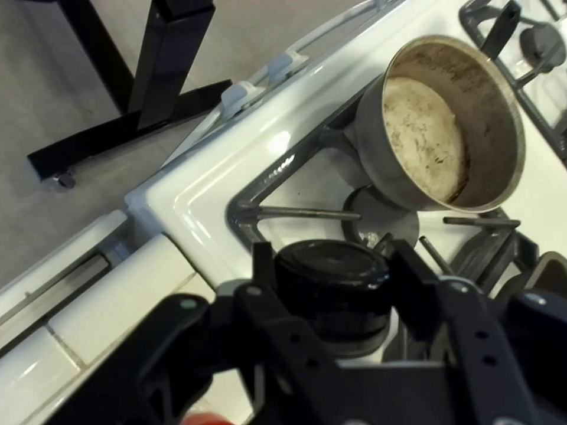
The depth of the black lid at (x=333, y=268) is 15 cm.
Of pixel (x=46, y=228) and pixel (x=423, y=48), the one sitting further away is pixel (x=46, y=228).
The distance from the camera to pixel (x=182, y=123) is 128 cm.
The dark handle at (x=502, y=29) is more remote from the camera than the white stove at (x=192, y=219) by 11 cm.
The depth at the counter at (x=114, y=313) is 30 cm.
